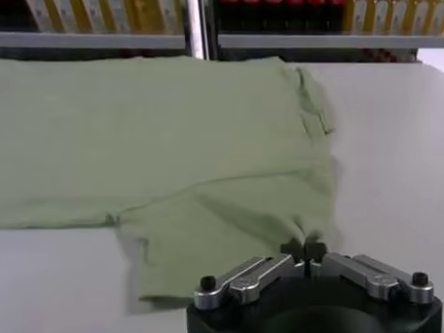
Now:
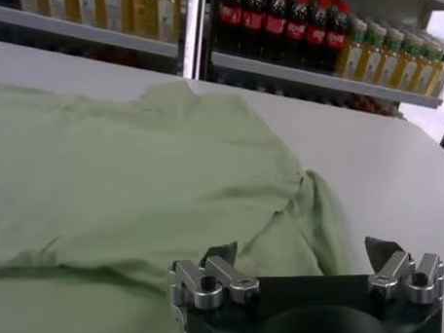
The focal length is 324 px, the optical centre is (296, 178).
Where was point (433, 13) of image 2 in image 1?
out of view
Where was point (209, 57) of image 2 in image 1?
[217, 42]
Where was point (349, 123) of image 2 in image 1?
[362, 77]
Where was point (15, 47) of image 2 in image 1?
[41, 65]
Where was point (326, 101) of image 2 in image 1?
[338, 60]
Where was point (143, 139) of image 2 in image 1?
[169, 125]
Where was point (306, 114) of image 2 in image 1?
[318, 76]
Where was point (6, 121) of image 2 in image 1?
[50, 130]
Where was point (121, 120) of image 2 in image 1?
[146, 112]
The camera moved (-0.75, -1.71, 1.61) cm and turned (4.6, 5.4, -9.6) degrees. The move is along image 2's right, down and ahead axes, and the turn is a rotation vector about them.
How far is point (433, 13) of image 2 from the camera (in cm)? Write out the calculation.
Same point in image 1: out of view, so can't triangulate
Estimated depth ≈ 140.6 cm
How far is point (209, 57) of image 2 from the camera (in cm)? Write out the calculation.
Same point in image 1: (217, 42)
Lens distortion: small
With the camera's turn undone = (217, 42) rotated by (-4.6, -5.4, 9.6) degrees = (209, 55)
Shift in y = 55 − 57 = -2 px, too small to triangulate
Estimated depth ≈ 101.1 cm
